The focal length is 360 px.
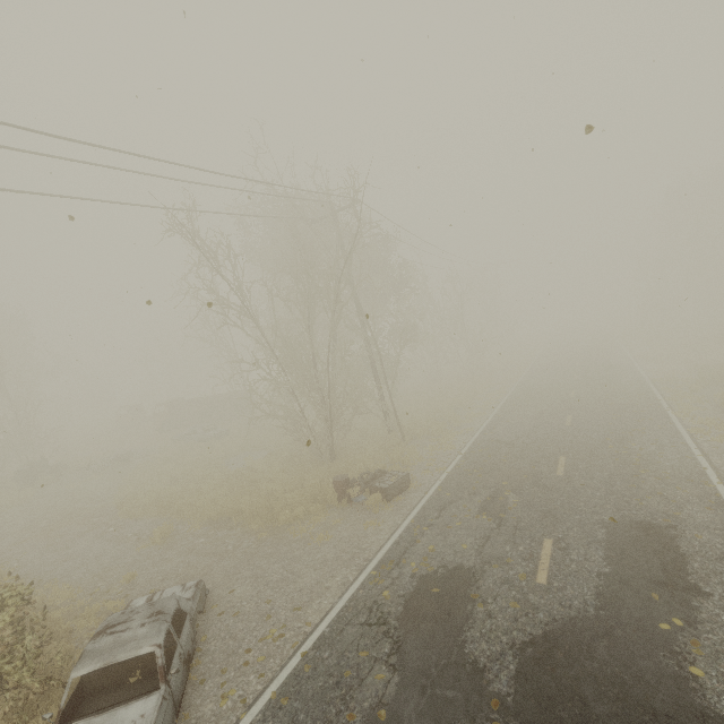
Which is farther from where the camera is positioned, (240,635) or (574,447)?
(574,447)

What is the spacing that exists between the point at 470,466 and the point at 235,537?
329 inches

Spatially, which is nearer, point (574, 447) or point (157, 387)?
point (574, 447)

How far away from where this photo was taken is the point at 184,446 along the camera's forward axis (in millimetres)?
24578

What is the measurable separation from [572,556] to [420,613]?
3.48m

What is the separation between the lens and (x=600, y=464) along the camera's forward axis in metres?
11.4

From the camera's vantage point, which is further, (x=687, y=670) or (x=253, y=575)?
(x=253, y=575)

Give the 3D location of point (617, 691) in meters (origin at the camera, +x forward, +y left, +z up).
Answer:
(4.90, -3.45, -4.47)

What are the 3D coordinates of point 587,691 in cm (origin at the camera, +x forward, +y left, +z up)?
(496, -309, -452)

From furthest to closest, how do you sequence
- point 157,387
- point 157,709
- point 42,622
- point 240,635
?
point 157,387, point 42,622, point 240,635, point 157,709

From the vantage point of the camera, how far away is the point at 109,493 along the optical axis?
18.5 metres

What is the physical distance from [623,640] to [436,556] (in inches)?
145

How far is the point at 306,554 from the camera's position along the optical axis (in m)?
9.83

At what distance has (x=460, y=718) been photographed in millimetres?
4898

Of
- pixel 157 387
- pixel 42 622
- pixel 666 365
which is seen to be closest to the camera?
pixel 42 622

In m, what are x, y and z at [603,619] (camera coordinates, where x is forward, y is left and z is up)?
(6.01, -4.01, -4.27)

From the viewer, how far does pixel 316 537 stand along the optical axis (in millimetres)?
10586

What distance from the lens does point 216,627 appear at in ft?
25.5

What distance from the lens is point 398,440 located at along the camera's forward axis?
1725 cm

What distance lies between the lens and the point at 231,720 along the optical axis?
5.68 m

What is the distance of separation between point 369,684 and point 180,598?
4150 mm

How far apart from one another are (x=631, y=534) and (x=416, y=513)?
513 centimetres
